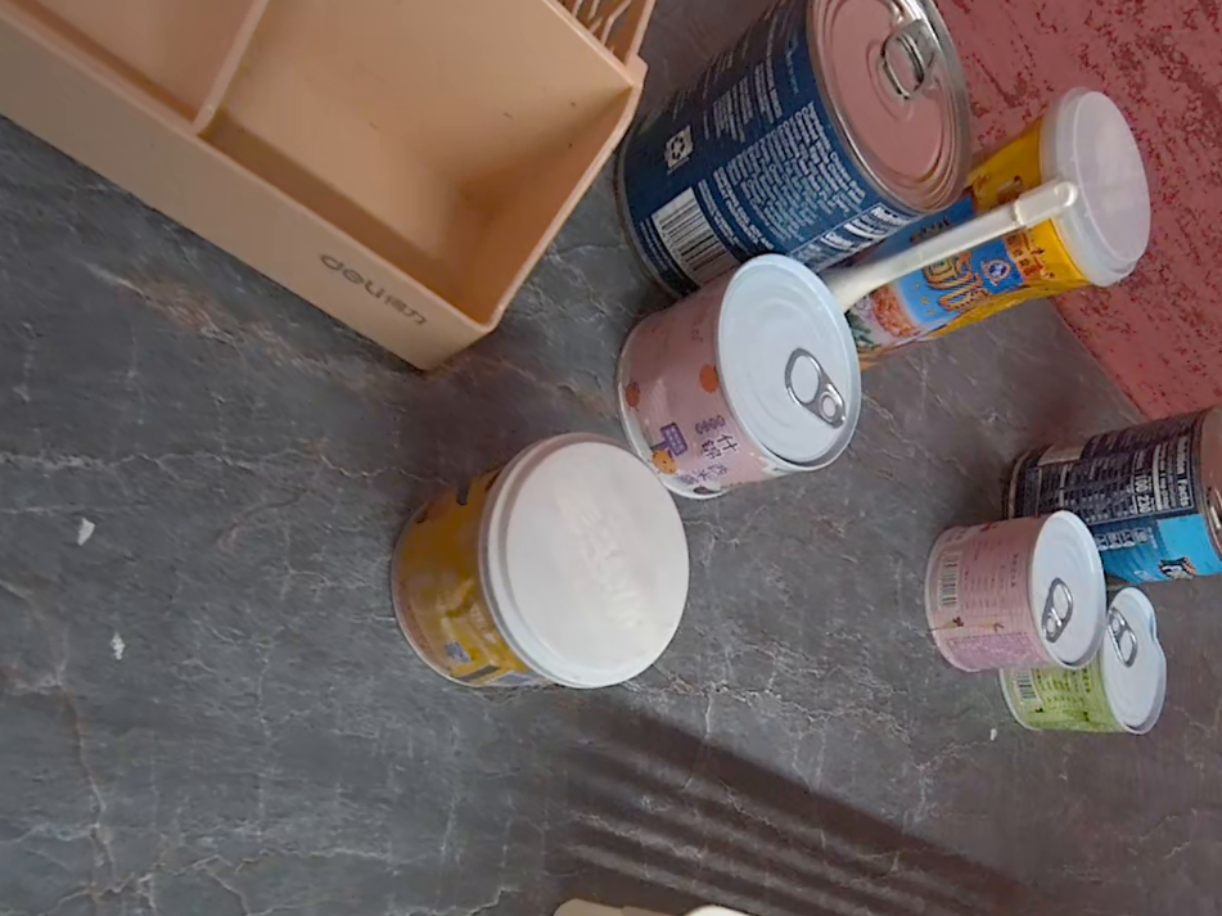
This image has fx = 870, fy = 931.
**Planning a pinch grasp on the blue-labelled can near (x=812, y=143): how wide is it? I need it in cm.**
I'd put it at 8.5 centimetres.

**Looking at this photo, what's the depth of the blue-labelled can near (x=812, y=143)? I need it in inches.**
Estimated at 11.2 inches.

